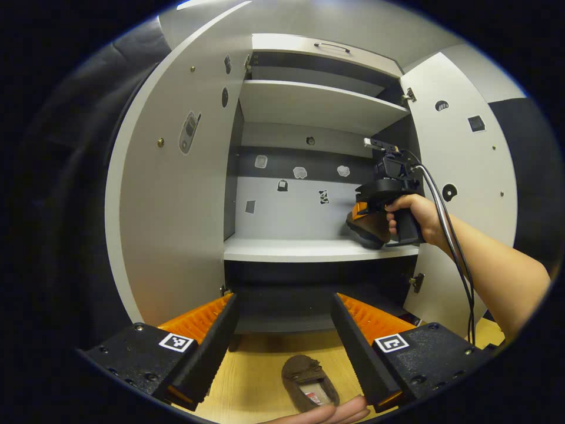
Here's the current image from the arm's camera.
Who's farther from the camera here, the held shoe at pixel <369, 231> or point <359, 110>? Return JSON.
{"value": "point <359, 110>"}
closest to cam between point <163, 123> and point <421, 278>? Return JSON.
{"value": "point <163, 123>"}
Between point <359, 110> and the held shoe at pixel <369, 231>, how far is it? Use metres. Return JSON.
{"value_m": 0.396}
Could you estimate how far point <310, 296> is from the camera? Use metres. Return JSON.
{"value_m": 0.470}
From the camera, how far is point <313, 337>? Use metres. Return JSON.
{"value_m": 0.411}
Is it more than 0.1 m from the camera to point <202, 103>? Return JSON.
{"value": true}
